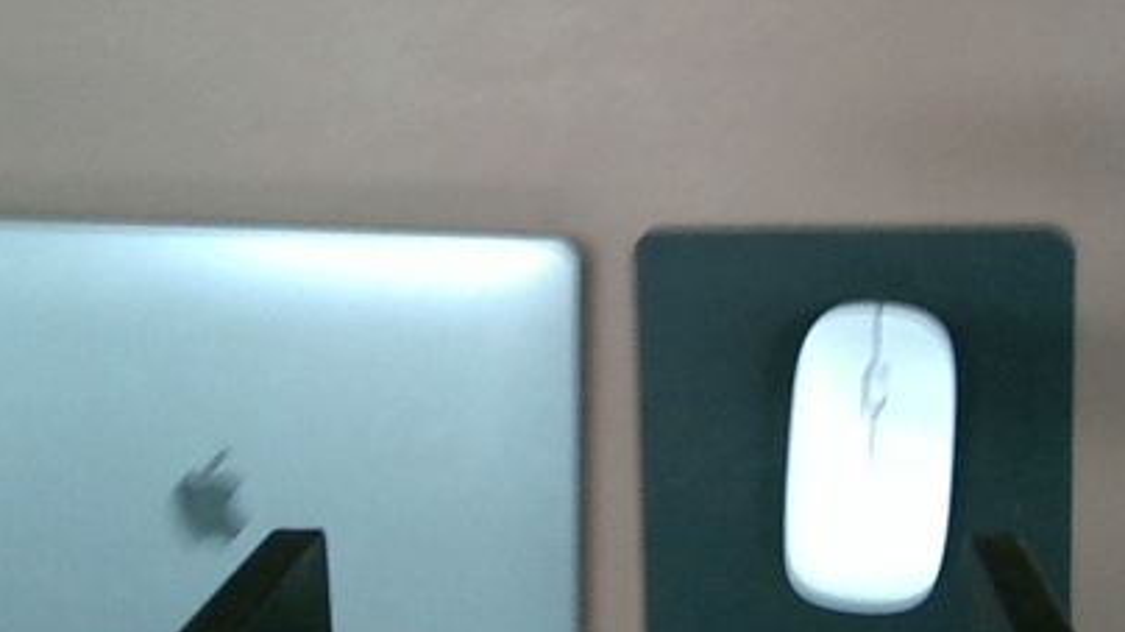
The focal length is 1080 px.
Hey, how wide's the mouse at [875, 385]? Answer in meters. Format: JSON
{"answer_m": 0.060}
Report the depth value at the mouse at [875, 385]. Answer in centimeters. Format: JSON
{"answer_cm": 39.6}
